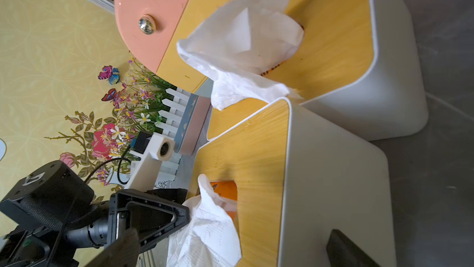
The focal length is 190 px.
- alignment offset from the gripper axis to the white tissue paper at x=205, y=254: 21 millimetres to the left, 69 millimetres down
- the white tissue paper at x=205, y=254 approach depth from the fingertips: 37 millimetres
